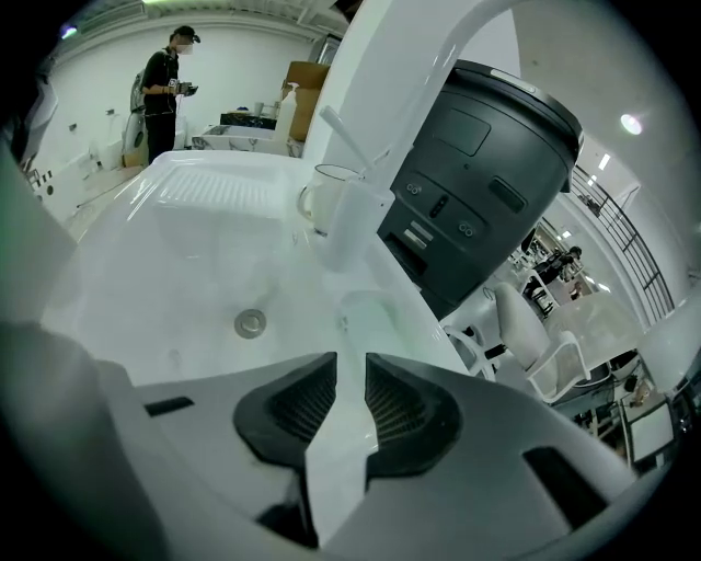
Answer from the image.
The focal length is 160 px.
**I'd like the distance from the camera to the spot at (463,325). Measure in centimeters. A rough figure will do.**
103 centimeters.

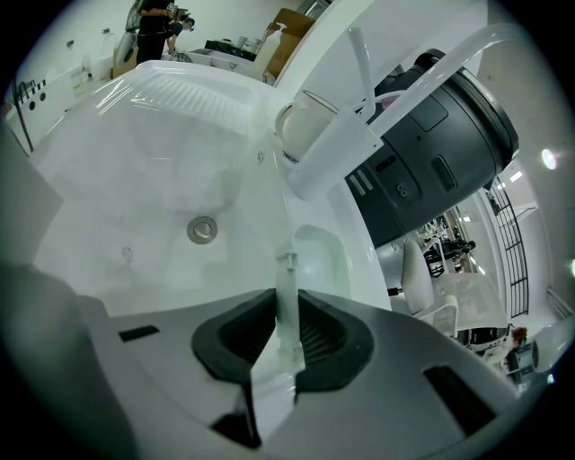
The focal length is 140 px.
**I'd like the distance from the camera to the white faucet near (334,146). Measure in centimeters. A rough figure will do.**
12 centimeters.

